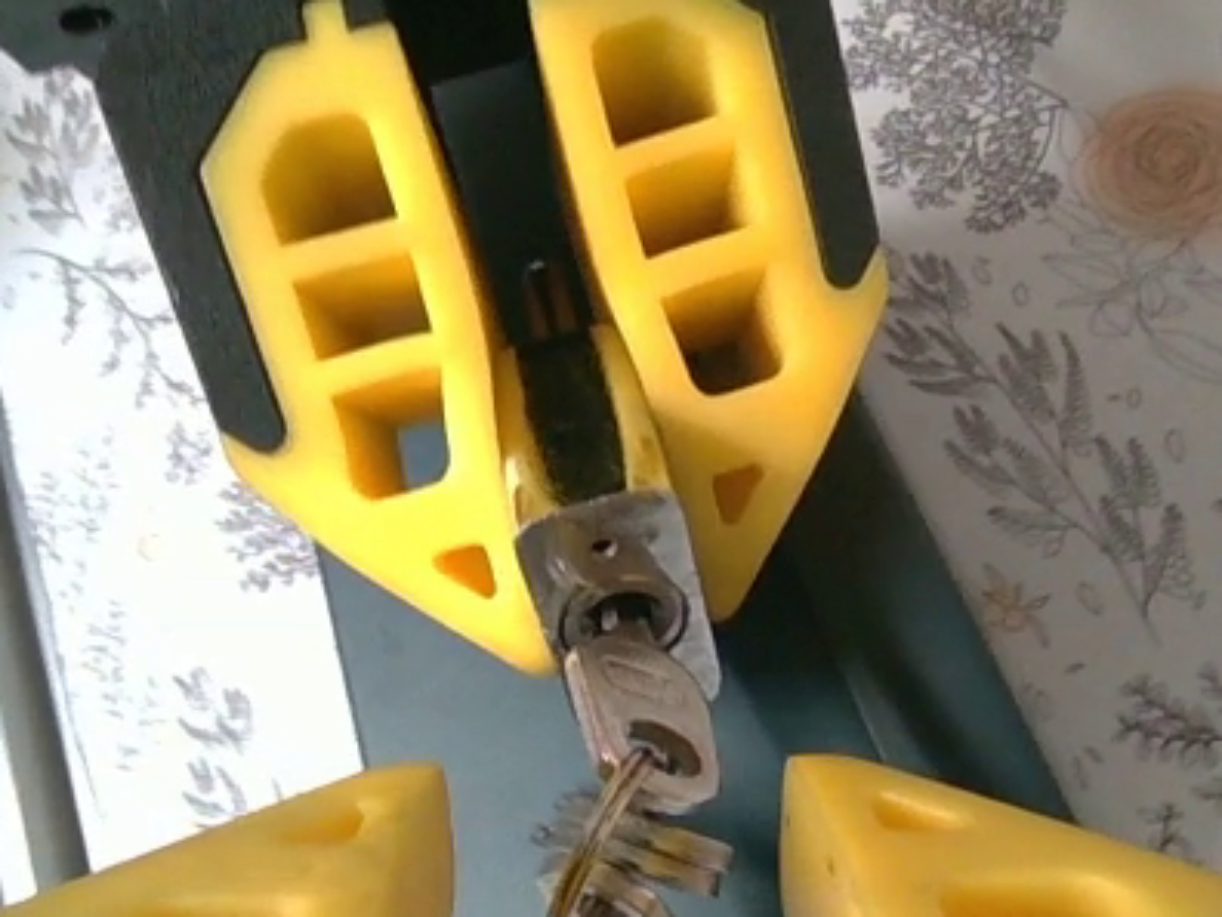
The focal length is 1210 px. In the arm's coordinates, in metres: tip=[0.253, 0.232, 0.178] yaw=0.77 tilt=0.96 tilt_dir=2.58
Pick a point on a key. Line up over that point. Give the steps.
Key: at (652, 705)
Where the gripper would land: (635, 823)
Gap right in the picture: about 0.002 m
Gap up in the picture: about 0.009 m
Picture right, in the arm's axes = (cos(yaw), sin(yaw)) = (cos(0.77), sin(0.77)) = (0.718, 0.696)
Picture up, in the arm's axes = (-sin(yaw), cos(yaw)) = (-0.696, 0.718)
Move = gap right * picture right + gap up * picture up = 0.002 * (0.718, 0.696) + 0.009 * (-0.696, 0.718) = (-0.005, 0.008) m
New position = tip + move = (0.253, 0.232) + (-0.005, 0.008) = (0.248, 0.240) m
Distance to move = sqrt((-0.005)^2 + 0.008^2) = 0.009 m
Lined up before moving (within 0.02 m)? 0.009 < 0.02, so yes
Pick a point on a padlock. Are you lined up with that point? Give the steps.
Padlock: at (600, 548)
Where the gripper would land: (635, 823)
Gap right in the picture: about -0.001 m
Gap up in the picture: about 0.022 m
Picture right, in the arm's axes = (cos(yaw), sin(yaw)) = (cos(0.77), sin(0.77)) = (0.718, 0.696)
Picture up, in the arm's axes = (-sin(yaw), cos(yaw)) = (-0.696, 0.718)
Move = gap right * picture right + gap up * picture up = -0.001 * (0.718, 0.696) + 0.022 * (-0.696, 0.718) = (-0.016, 0.015) m
New position = tip + move = (0.253, 0.232) + (-0.016, 0.015) = (0.237, 0.247) m
Distance to move = sqrt((-0.016)^2 + 0.015^2) = 0.022 m
Lined up (within 0.02 m)? 0.022 >= 0.02, so no
